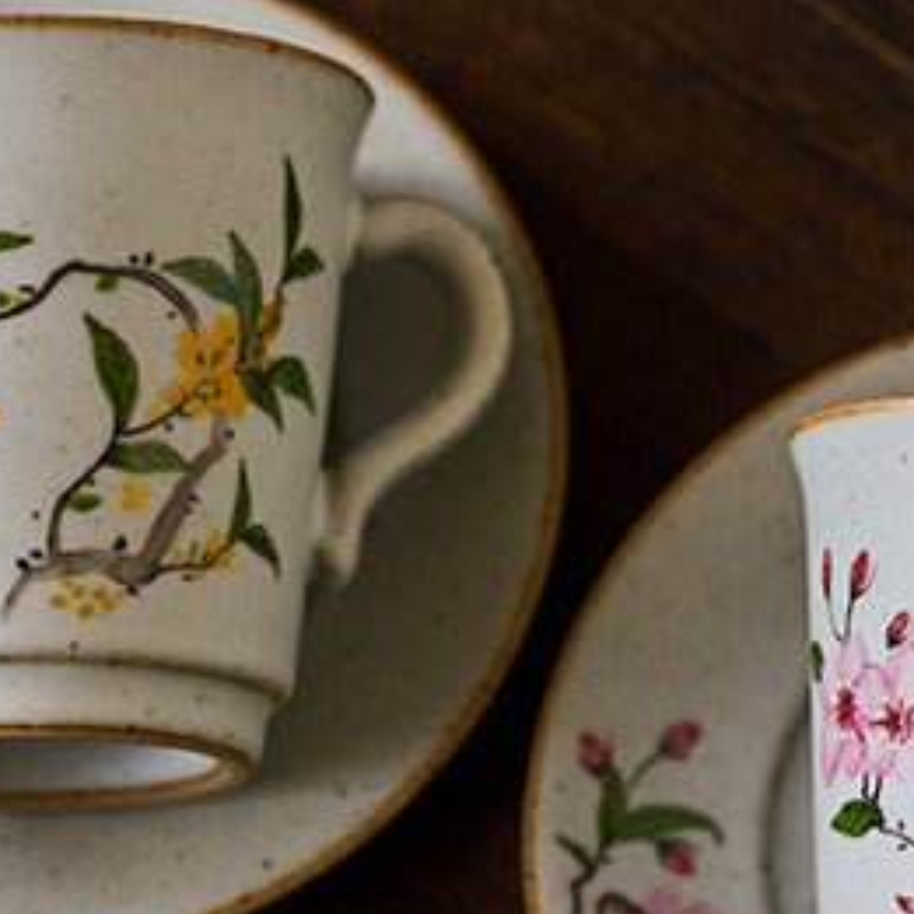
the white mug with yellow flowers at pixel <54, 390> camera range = 0.651 m
